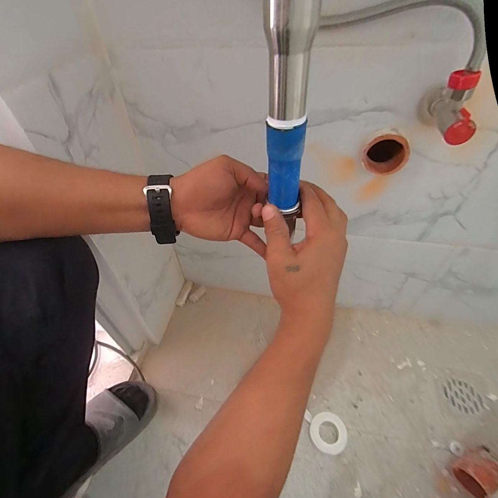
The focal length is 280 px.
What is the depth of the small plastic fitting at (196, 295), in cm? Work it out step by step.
Endpoints: (204, 286), (190, 302)
Actual size ≈ 5.7 cm
Size in pixels = √((204 − 190)² + (302 − 286)²) = 21 px
Depth = focal length × actual size ÷ size in pixels = 280 × 5.7 ÷ 21 = 76.0 cm
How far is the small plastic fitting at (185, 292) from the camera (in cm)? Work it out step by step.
Endpoints: (190, 280), (178, 307)
Actual size ≈ 7.8 cm
Size in pixels = √((190 − 178)² + (307 − 280)²) = 30 px
Depth = focal length × actual size ÷ size in pixels = 280 × 7.8 ÷ 30 = 72.8 cm
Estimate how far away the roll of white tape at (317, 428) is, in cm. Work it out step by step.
Endpoints: (326, 411), (326, 454)
Actual size ≈ 8.1 cm
Size in pixels = 454 − 411 = 43 px
Depth = focal length × actual size ÷ size in pixels = 280 × 8.1 ÷ 43 = 52.7 cm
